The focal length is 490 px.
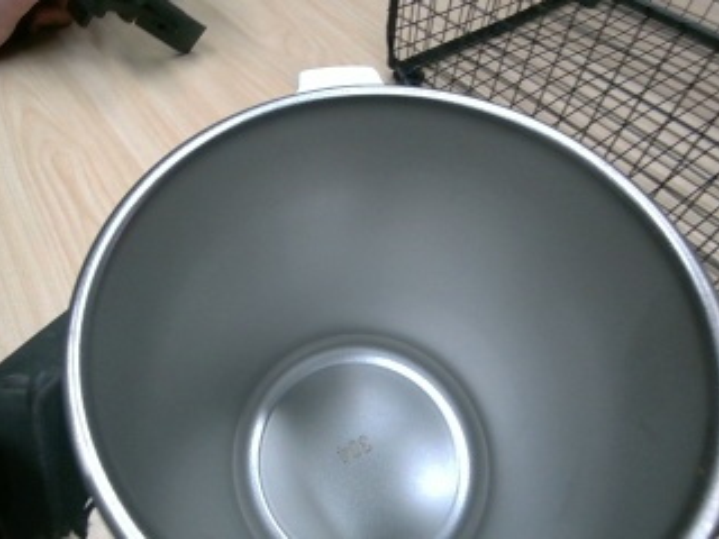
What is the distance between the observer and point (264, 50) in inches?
13.23

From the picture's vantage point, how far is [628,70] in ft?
1.09

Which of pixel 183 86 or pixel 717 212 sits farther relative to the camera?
pixel 183 86

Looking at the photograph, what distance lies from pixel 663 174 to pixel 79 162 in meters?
0.32

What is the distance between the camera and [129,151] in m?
0.27

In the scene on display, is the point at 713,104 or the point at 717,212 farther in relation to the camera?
the point at 713,104

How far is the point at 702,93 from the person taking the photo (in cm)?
31.7

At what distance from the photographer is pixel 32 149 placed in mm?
272

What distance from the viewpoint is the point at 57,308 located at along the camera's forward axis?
214 millimetres

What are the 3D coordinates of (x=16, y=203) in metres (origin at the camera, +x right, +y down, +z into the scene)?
(-0.184, -0.036, 0.248)

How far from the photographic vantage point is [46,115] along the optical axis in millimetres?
290

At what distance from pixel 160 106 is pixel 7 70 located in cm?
12.1

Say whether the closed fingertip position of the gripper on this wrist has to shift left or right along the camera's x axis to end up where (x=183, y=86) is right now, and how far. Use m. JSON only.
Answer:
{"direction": "left", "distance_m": 0.116}

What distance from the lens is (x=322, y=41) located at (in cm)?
34.4

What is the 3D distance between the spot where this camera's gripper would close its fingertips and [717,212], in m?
0.24

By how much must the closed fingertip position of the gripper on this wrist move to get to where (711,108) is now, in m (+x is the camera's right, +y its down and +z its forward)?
(0.205, -0.101, 0.187)

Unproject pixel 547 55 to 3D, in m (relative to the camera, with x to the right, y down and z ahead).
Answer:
(0.128, -0.147, 0.342)

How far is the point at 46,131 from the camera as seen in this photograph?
0.925ft

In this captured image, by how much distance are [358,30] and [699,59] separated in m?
0.23

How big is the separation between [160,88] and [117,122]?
0.126 feet

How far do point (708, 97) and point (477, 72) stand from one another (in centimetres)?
14.0

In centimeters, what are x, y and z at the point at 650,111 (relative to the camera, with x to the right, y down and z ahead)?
(17.6, -9.6, 30.6)

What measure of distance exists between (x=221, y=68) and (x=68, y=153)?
0.11 metres
